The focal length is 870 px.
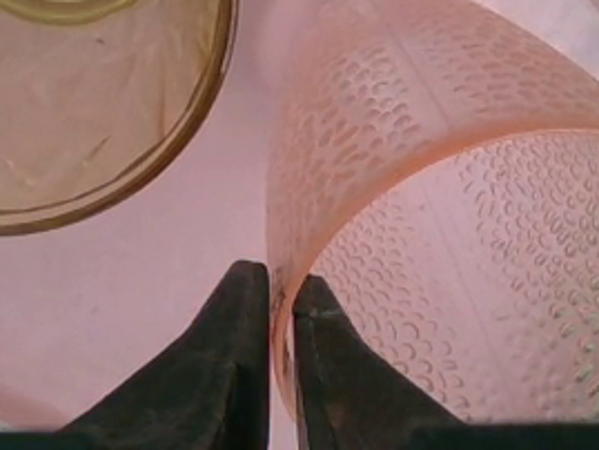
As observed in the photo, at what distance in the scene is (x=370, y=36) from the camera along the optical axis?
187 mm

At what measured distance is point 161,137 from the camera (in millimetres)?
140

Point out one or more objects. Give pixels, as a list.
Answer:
- pink glass (504, 241)

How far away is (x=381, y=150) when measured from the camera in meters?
0.135

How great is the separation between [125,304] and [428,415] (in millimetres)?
190

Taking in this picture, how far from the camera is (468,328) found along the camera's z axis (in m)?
0.181

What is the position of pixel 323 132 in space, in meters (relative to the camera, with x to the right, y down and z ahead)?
(0.004, -0.017, 0.160)

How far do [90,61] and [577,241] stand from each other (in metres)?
0.129

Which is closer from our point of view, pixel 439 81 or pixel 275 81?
pixel 439 81

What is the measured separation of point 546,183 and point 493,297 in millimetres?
26

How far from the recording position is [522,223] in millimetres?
180

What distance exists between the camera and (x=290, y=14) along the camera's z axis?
0.223 metres

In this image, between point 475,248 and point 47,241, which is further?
point 47,241

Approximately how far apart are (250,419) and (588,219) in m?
0.103

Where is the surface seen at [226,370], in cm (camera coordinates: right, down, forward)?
(-0.8, 1.6, 9.7)

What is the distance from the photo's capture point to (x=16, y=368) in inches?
10.79

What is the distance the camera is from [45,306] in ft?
0.862

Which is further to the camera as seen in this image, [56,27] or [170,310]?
[170,310]
